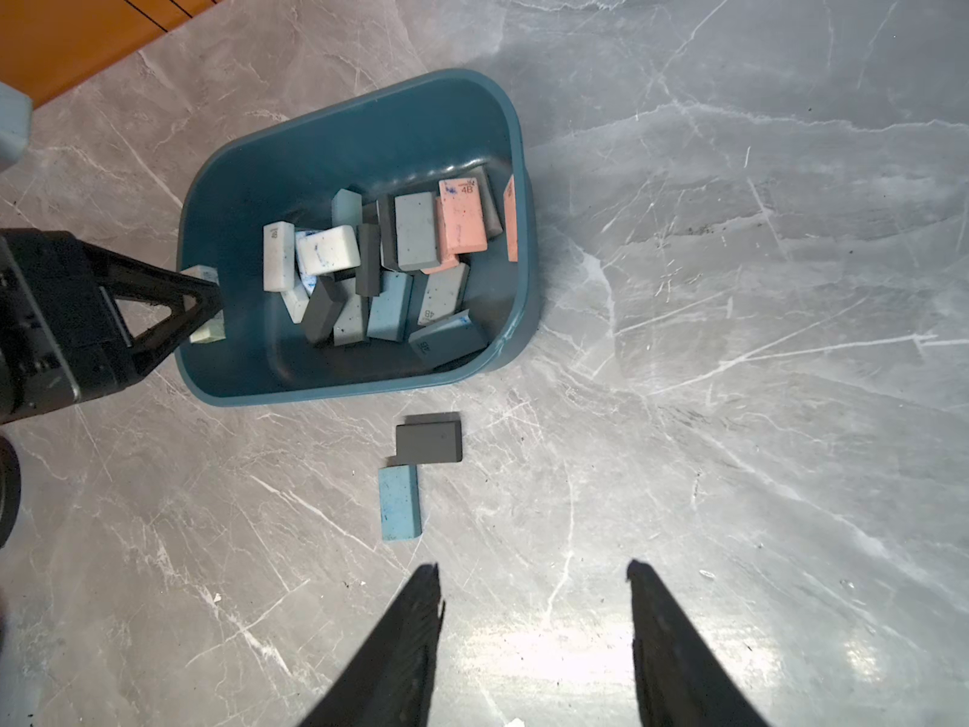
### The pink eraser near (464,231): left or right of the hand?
Left

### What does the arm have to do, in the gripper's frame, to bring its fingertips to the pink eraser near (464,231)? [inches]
Left by 1.8 inches, up by 1.5 inches, forward by 7.8 inches

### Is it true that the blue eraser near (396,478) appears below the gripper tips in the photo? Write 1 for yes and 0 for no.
0

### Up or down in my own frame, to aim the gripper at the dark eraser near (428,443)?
Down

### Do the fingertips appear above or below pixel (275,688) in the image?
Above

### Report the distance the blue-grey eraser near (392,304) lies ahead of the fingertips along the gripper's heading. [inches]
~8.0 inches

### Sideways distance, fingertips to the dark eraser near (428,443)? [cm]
Left by 7.2 centimeters

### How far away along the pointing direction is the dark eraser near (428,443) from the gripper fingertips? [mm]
~152 millimeters

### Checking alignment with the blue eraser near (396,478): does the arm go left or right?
Left

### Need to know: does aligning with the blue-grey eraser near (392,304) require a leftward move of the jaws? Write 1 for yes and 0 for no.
1

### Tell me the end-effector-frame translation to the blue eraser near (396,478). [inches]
Left by 3.7 inches, down by 4.0 inches, forward by 5.7 inches

